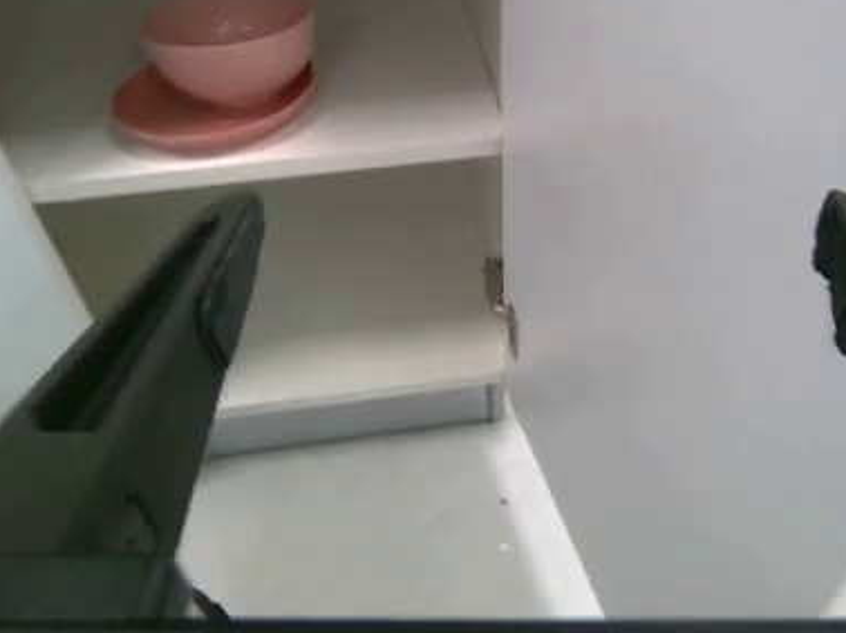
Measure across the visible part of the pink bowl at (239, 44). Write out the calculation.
Real span ≈ 12.2 cm
Opposite edges: (148, 44), (312, 44)
Span in pixels = 312 - 148 = 164 px
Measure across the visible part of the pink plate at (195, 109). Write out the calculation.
Real span ≈ 15.5 cm
Opposite edges: (113, 109), (301, 109)
Span in pixels = 301 - 113 = 188 px
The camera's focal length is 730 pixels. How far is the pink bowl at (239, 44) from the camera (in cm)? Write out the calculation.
Depth = focal length × real span / span in pixels = 730 × 12.2 / 164 = 54.3 cm
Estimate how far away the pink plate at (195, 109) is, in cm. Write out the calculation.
Depth = focal length × real span / span in pixels = 730 × 15.5 / 188 = 60.2 cm
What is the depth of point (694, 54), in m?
0.30
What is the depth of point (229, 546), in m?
0.75
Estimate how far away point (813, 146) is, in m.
0.25
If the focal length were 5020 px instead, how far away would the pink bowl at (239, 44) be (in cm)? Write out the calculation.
Depth = focal length × real span / span in pixels = 5020 × 12.2 / 164 = 373.4 cm
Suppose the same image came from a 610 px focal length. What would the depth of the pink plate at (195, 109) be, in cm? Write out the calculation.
Depth = focal length × real span / span in pixels = 610 × 15.5 / 188 = 50.3 cm
